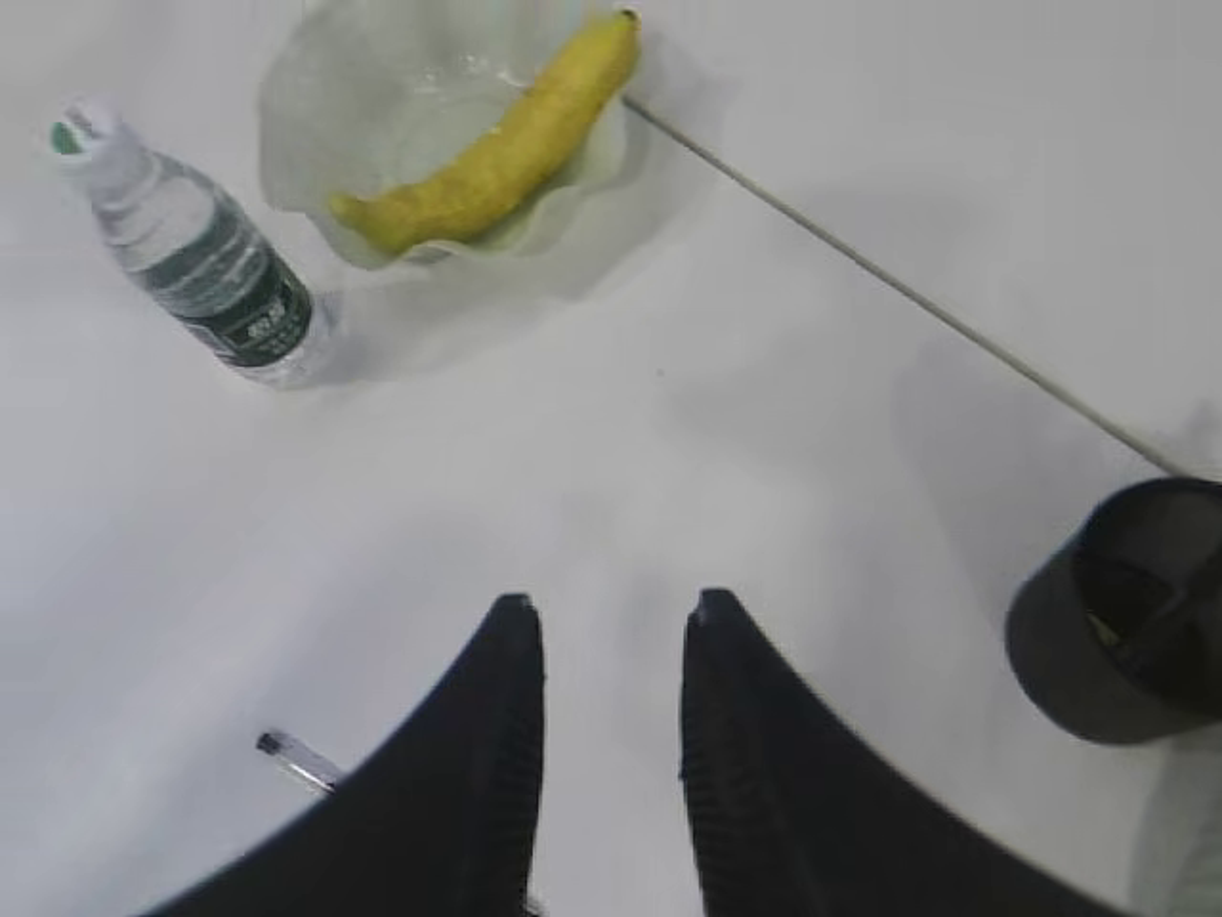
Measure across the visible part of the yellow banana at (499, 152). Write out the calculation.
True size ≈ 17.5 cm
Edge pixels: (368, 240), (635, 62)
Size in the image = sqrt((635 - 368)^2 + (240 - 62)^2) = 321 px
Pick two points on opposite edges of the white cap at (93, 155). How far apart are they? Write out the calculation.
True size ≈ 3.1 cm
Edge pixels: (69, 180), (125, 123)
Size in the image = sqrt((125 - 69)^2 + (180 - 123)^2) = 80 px
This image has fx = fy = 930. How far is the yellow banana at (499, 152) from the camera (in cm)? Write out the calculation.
Distance from the camera = focal length * true size / size in the image = 930 * 17.5 / 321 = 50.7 cm
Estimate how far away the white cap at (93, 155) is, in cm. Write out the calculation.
Distance from the camera = focal length * true size / size in the image = 930 * 3.1 / 80 = 36.0 cm
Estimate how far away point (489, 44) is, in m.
0.59
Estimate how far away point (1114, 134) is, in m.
0.51
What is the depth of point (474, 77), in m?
0.60
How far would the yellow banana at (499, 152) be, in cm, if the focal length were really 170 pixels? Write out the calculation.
Distance from the camera = focal length * true size / size in the image = 170 * 17.5 / 321 = 9.3 cm
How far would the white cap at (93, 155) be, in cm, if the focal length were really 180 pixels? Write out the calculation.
Distance from the camera = focal length * true size / size in the image = 180 * 3.1 / 80 = 7.0 cm
